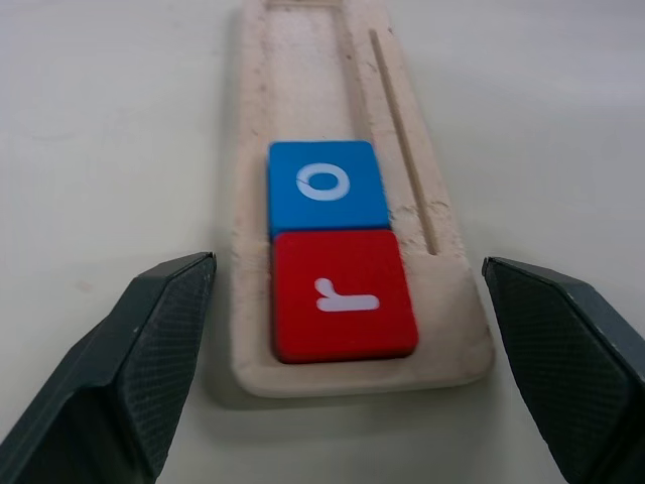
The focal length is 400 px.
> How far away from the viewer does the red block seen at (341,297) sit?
About 0.087 meters
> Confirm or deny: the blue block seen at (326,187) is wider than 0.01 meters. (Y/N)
Y
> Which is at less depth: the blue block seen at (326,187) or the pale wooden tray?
The blue block
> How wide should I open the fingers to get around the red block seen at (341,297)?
About 0.030 meters
